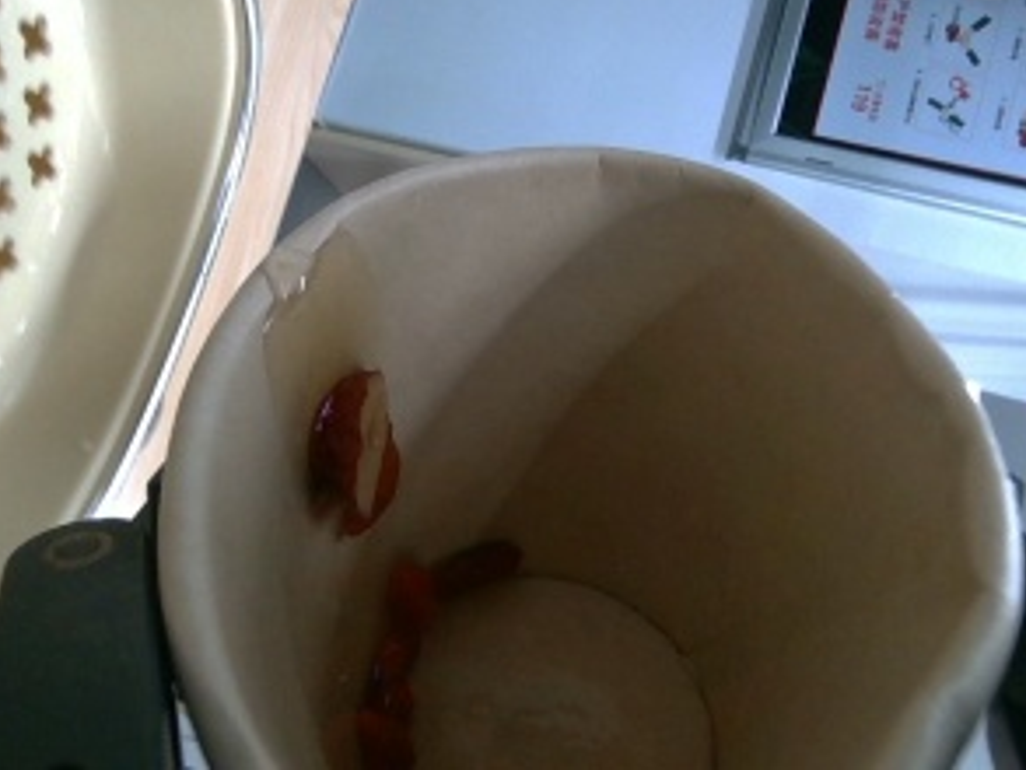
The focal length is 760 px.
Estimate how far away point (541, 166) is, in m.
0.091
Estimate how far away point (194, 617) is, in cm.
5.9
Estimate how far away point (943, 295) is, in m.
1.492
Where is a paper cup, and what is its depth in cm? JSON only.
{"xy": [583, 456], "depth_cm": 13.3}
